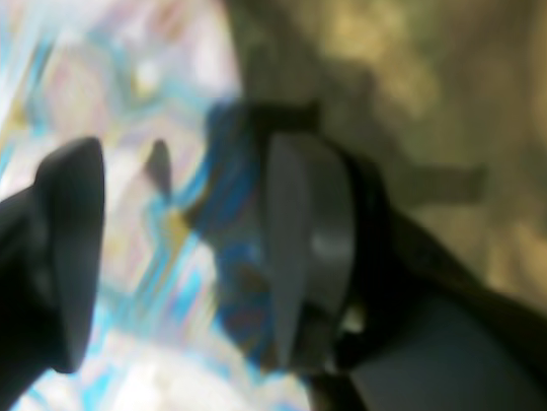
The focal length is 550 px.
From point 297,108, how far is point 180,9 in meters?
0.05

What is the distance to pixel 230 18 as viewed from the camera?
0.18m

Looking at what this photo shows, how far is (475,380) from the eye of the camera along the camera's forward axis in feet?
0.23

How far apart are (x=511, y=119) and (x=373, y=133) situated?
0.04 m

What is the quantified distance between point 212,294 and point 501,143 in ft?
0.36

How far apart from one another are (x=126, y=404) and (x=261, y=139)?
118 millimetres

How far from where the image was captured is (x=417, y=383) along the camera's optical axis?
3.28 inches

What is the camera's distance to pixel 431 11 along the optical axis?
0.17 m

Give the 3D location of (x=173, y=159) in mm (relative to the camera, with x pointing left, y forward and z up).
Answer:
(35, 191, 16)

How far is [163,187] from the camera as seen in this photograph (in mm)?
193

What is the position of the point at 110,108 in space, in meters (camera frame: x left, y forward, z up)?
(0.057, 0.188, 0.034)

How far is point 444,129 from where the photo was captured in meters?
0.18

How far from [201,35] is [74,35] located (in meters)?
0.04

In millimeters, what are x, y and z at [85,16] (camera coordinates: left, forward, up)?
(64, 181, 64)

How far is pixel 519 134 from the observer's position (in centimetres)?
18.1

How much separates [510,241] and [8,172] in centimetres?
17.7

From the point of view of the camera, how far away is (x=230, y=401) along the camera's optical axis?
21.0cm

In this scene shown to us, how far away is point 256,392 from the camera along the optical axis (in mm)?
208
